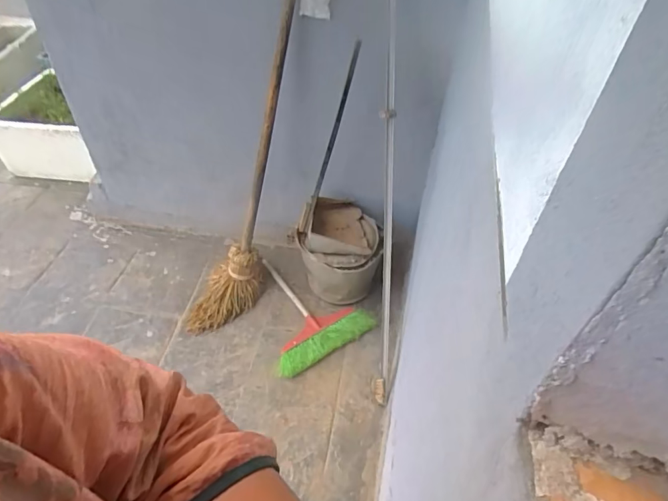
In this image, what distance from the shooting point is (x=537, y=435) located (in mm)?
264

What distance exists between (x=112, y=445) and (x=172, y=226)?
2059mm

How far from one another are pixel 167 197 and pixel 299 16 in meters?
1.052

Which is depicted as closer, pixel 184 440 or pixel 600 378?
pixel 600 378

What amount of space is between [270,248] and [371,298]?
60.0 cm

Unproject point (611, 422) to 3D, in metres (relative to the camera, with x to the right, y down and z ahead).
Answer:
(0.145, 0.090, 0.241)

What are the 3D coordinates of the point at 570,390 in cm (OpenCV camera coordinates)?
(12.0, 7.1, 23.4)

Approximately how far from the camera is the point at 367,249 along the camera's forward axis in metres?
1.595

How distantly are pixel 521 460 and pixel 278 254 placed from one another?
6.174 feet

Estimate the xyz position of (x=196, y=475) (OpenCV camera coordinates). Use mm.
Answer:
(-79, 129, 267)

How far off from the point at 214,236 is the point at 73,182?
947 mm

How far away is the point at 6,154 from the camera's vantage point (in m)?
2.411

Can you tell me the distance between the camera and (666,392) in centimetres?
21.3

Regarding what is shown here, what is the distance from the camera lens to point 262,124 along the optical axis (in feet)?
5.052

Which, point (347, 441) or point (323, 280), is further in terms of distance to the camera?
point (323, 280)

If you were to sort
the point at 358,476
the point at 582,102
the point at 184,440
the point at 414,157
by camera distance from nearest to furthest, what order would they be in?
the point at 582,102
the point at 184,440
the point at 358,476
the point at 414,157

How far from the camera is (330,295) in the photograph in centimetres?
176.3

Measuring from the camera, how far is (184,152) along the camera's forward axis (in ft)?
6.031

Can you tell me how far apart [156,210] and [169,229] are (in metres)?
0.109

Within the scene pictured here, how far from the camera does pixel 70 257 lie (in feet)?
6.872

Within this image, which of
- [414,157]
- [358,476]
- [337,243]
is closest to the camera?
[358,476]

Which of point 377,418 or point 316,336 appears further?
point 316,336

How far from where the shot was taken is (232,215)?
6.553ft
